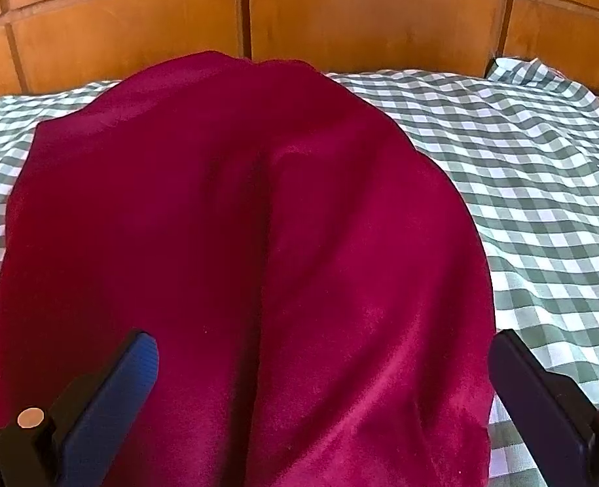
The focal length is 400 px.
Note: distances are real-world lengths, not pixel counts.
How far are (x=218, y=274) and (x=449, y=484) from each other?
14.8 cm

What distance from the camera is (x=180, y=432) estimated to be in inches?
5.77

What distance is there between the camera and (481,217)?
303mm

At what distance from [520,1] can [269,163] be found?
53.8 cm

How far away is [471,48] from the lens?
0.536 meters

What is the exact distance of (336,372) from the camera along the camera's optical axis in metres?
0.152

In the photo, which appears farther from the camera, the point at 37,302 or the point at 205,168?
the point at 205,168

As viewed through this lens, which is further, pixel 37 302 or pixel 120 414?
pixel 37 302

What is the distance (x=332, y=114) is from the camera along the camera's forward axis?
0.292 metres

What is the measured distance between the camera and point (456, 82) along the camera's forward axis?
0.474m

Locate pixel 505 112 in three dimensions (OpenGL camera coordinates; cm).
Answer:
(25.4, 16.1, -43.6)

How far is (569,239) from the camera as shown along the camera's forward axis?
0.282m

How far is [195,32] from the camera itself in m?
0.516

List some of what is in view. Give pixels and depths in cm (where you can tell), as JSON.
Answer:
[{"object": "dark red velvety garment", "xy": [251, 281]}, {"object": "green-and-white checked bed cover", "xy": [586, 203], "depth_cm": 31.9}]

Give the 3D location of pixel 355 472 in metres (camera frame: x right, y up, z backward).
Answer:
(0.019, -0.085, -0.131)

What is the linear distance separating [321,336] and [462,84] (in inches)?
17.78

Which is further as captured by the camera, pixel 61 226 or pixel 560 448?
pixel 61 226

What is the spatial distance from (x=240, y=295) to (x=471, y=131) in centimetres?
32.9
